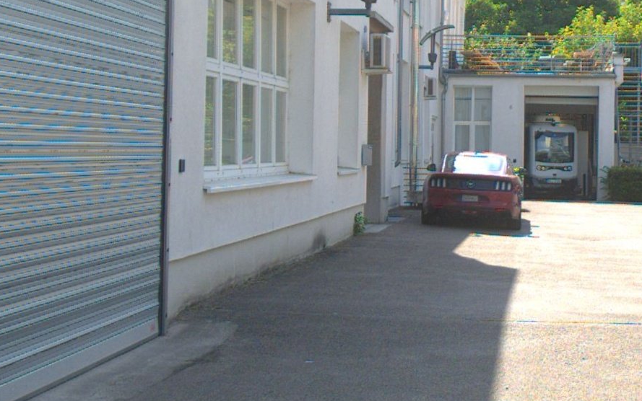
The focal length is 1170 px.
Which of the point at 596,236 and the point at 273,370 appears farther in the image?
the point at 596,236

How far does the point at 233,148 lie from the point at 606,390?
6.47 m

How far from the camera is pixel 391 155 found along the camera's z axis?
27058 mm

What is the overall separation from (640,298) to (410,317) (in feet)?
8.71

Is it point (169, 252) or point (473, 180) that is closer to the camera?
point (169, 252)

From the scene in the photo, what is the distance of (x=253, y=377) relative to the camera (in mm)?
7648

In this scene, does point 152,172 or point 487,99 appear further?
point 487,99

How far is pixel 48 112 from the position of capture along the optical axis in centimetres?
726

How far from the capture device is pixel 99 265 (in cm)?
800

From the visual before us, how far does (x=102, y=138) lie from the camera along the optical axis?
8085 mm

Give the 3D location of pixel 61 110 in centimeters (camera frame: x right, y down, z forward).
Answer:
(-160, -54, 742)

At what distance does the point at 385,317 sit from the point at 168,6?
117 inches

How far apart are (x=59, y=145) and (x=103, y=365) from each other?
158cm

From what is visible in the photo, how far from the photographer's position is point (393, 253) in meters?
15.4

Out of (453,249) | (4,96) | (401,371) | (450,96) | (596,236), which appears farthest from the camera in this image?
(450,96)

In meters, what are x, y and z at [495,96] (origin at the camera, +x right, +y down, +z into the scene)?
(5.71, -3.26, 38.00)

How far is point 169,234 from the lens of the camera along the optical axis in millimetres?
9396

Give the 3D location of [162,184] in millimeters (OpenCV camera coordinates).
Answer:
(-1234, -125, 9339)

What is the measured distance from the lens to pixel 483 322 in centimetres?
942

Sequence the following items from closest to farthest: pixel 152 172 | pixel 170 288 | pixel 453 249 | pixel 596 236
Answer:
pixel 152 172 → pixel 170 288 → pixel 453 249 → pixel 596 236

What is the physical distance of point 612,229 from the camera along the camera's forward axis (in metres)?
21.7

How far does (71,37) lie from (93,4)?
0.50 m

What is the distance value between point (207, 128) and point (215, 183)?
569 mm
